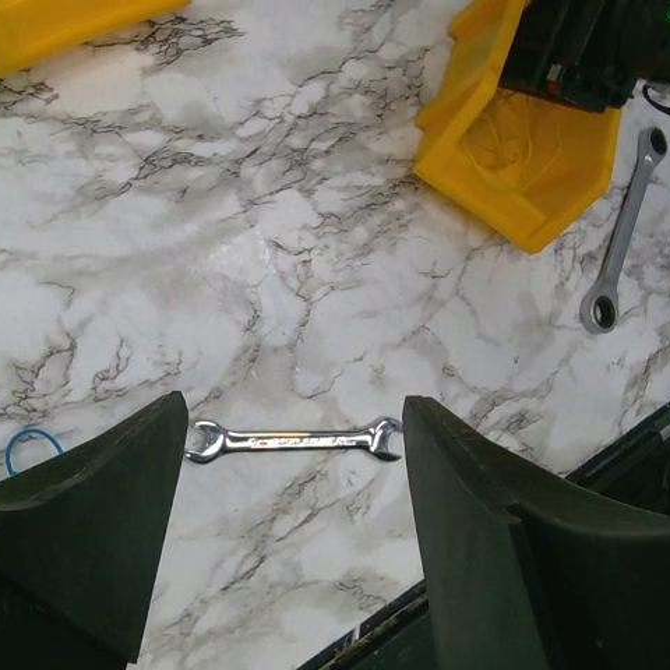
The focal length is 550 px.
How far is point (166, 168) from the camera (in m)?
0.311
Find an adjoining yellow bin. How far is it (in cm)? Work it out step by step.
Position in the image: (524, 161)
Edge pixels: (450, 63), (582, 213)
Size in pixels = sqrt((582 - 450)^2 + (213 - 63)^2) = 200 px
Actual size: about 14.5 cm
Distance = focal length * actual size / size in pixels = 550 * 14.5 / 200 = 39.9 cm
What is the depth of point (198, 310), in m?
0.313
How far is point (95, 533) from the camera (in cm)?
9.0
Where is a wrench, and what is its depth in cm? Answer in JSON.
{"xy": [599, 310], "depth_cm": 47.9}
